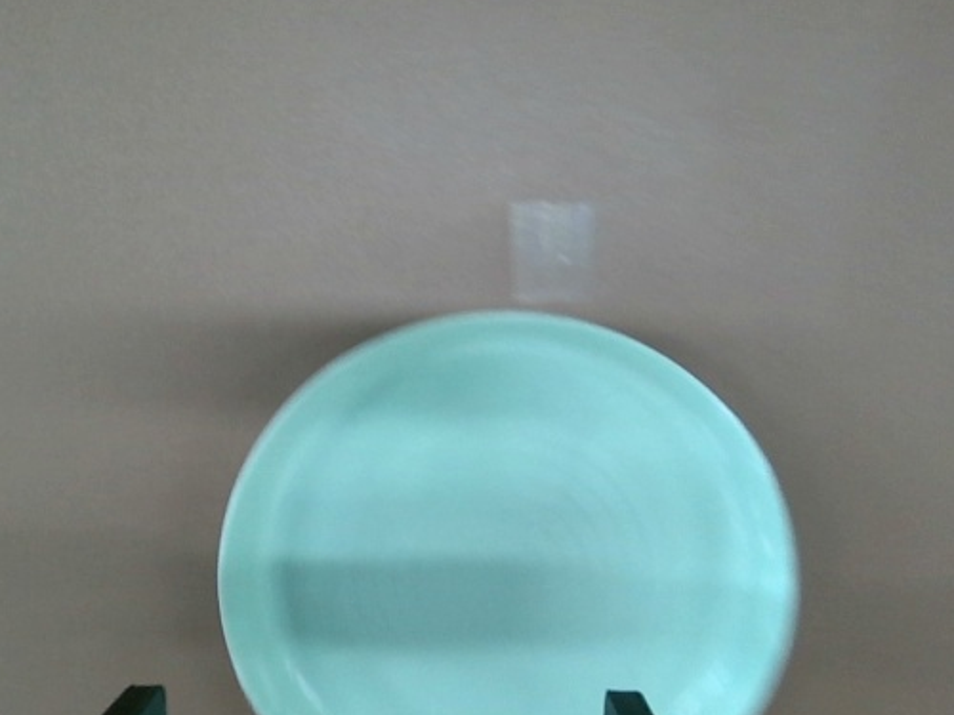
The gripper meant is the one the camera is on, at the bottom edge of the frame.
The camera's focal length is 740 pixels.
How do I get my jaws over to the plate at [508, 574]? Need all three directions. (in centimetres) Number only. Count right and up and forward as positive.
[3.6, 0.2, 9.5]
